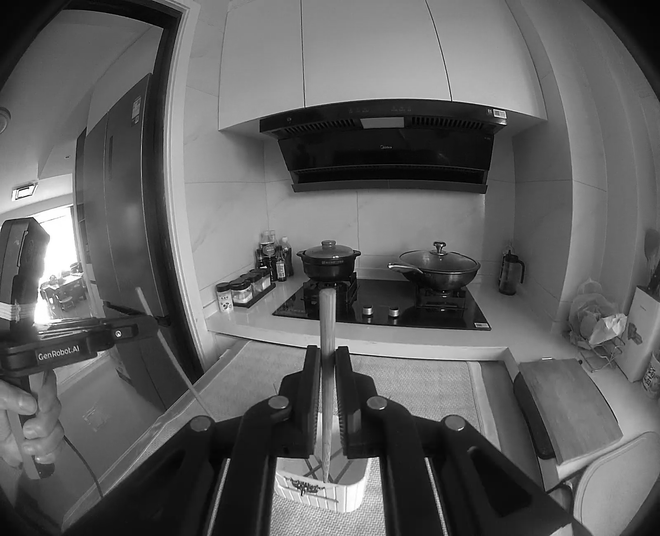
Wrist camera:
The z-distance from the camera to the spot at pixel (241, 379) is 0.653 m.
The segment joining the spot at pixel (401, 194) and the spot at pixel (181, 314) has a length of 1.068 m.
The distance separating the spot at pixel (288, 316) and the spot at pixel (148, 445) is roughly 0.626 m.
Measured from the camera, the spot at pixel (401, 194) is 1.090 m away.
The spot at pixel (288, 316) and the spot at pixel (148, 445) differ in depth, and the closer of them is the spot at pixel (148, 445).
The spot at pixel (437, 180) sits 0.942 m from the camera.
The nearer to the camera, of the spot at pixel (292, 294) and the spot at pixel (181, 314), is the spot at pixel (181, 314).
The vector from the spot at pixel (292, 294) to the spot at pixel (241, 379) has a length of 0.495 m.
